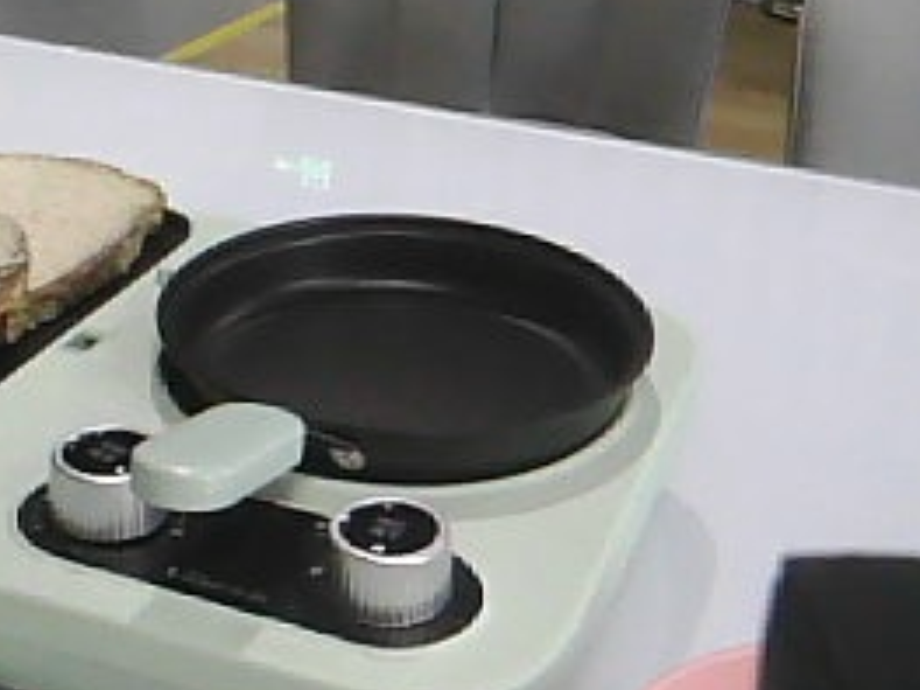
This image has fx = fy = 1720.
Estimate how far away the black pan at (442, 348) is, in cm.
54.4
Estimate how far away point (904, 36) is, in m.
1.261
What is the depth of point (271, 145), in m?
0.939
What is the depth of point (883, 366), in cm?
71.2
